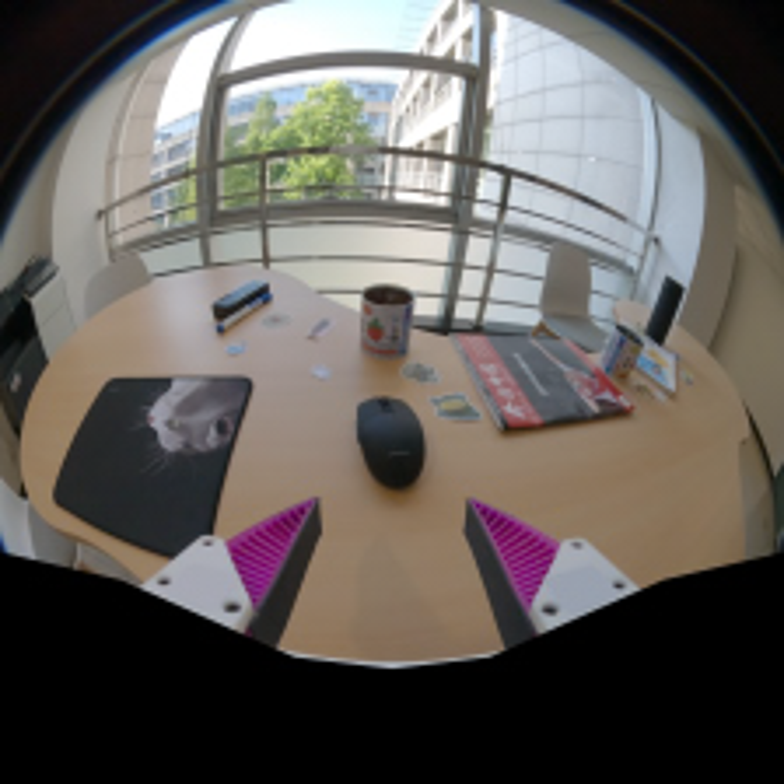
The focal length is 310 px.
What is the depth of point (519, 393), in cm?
39.1
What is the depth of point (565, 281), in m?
1.29
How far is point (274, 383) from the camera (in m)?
0.37
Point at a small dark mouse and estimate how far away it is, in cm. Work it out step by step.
Location: (390, 435)
Edge pixels: (362, 442), (421, 442)
Span in the image = 421 - 362 = 59 px
True span: about 5.5 cm
Distance = focal length * true span / span in the image = 310 * 5.5 / 59 = 28.9 cm
